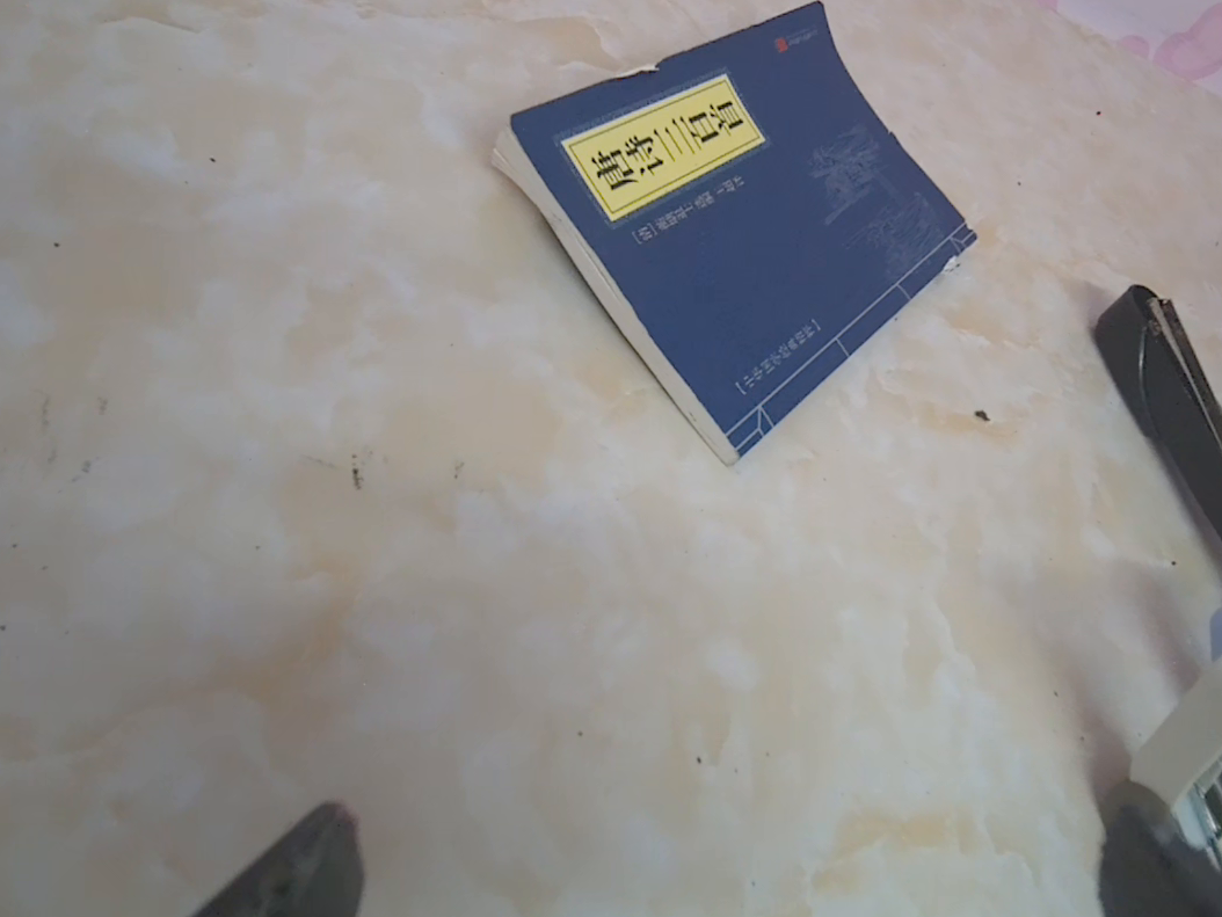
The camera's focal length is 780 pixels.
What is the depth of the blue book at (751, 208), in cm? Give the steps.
True size ~ 12.8 cm
Opposite edges: (646, 68), (856, 348)
Size in pixels = sqrt((856 - 646)**2 + (348 - 68)**2) = 350 px
Distance from the camera = focal length * true size / size in pixels = 780 * 12.8 / 350 = 28.5 cm
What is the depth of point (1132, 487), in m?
0.344
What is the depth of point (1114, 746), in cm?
27.6
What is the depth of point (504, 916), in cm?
18.2
